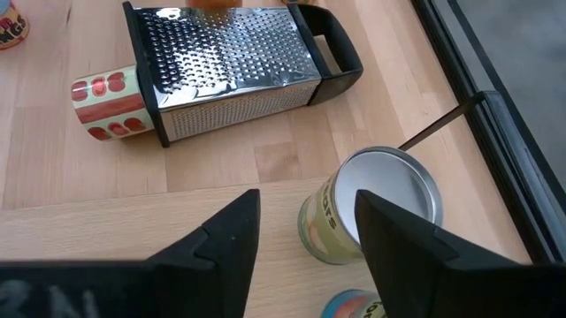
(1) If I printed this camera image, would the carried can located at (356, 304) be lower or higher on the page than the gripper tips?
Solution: lower
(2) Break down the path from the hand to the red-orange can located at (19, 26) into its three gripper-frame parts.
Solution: 29.9 centimeters left, 8.1 centimeters up, 24.6 centimeters forward
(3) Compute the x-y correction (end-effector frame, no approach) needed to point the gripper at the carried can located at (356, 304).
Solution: 3.6 centimeters right, 9.5 centimeters down
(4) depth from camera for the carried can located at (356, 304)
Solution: 18.0 centimeters
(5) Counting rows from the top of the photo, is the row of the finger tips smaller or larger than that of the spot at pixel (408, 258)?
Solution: smaller
